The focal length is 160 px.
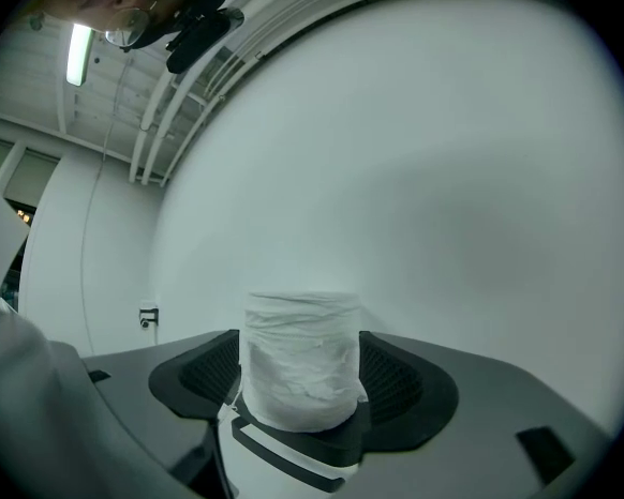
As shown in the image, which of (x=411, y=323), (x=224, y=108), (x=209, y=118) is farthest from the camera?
(x=209, y=118)

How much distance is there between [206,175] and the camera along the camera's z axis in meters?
0.544

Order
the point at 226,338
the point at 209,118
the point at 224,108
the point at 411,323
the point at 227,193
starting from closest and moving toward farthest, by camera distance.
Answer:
the point at 226,338
the point at 411,323
the point at 227,193
the point at 224,108
the point at 209,118

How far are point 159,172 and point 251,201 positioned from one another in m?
2.244

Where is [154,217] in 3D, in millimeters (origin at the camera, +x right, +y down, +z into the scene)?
(-1898, -397, 1456)

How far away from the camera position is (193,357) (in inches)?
1.75

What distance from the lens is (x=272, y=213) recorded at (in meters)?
0.264

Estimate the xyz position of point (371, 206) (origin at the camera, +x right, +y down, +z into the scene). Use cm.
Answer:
(6.8, -5.0, 17.8)

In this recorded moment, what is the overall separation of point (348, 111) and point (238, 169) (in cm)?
30.3

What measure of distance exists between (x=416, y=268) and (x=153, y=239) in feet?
6.792

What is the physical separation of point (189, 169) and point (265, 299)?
1198 millimetres

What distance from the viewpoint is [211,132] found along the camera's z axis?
0.762 m

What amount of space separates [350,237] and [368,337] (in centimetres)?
12.6

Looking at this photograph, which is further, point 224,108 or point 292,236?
point 224,108

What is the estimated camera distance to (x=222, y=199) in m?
0.390

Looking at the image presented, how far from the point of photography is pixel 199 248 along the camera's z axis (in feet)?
1.345

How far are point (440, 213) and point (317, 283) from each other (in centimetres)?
15.3

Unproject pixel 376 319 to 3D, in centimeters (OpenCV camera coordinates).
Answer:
(6.6, 7.0, 15.0)

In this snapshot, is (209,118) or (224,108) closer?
(224,108)

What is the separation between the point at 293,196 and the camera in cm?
24.7

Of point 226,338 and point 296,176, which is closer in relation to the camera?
point 226,338

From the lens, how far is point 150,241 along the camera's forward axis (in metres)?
1.396

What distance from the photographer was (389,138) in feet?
0.589
